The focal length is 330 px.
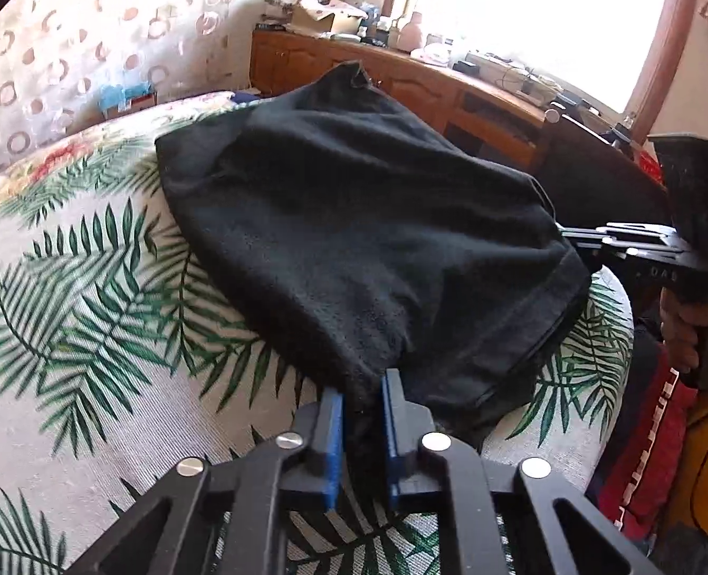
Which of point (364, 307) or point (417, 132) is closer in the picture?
point (364, 307)

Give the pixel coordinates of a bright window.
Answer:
(535, 15)

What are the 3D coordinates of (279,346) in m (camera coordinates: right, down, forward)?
(-0.033, 0.026, 0.141)

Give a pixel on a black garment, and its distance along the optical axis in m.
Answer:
(361, 220), 0.174 m

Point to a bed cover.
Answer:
(80, 283)

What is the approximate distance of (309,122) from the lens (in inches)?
8.02

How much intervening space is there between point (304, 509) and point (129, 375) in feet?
0.345

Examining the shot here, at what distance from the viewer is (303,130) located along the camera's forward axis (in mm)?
194

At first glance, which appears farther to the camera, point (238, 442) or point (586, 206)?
point (586, 206)

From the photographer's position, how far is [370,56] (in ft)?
3.926

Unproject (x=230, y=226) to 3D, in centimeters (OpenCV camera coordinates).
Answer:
(-6.5, -3.2, 16.3)

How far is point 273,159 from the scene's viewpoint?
0.610 ft

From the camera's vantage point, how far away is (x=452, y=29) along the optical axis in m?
1.248

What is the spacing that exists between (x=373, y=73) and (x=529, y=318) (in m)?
1.460

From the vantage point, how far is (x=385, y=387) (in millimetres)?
105

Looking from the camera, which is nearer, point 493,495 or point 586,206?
point 493,495

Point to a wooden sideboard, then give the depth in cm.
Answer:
(424,83), 111.3 cm

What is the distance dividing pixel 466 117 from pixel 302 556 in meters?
1.322

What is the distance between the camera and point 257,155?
0.187 m

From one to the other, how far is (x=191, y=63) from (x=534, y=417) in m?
2.136

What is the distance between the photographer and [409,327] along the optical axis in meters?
0.137
